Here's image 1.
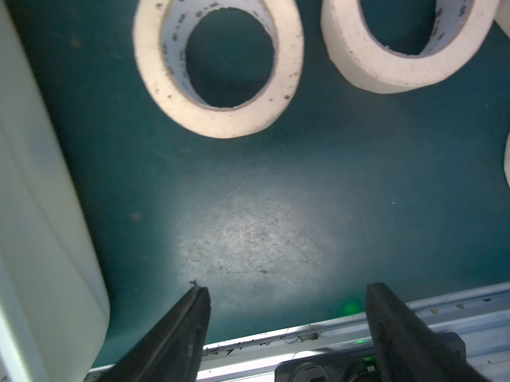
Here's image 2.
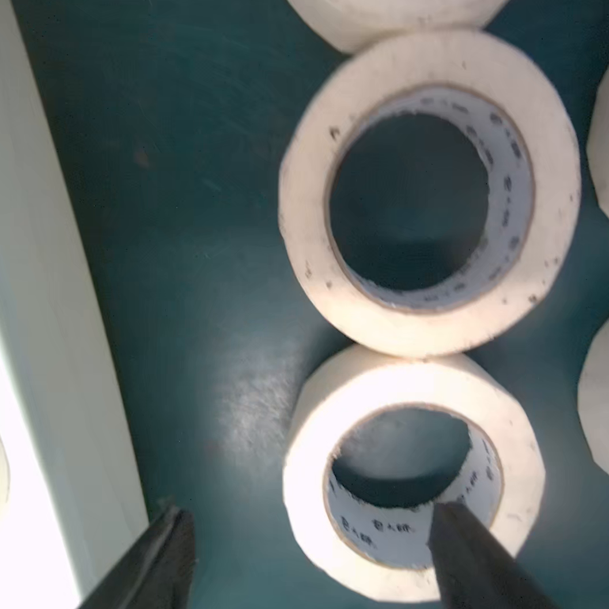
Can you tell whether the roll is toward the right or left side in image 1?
left
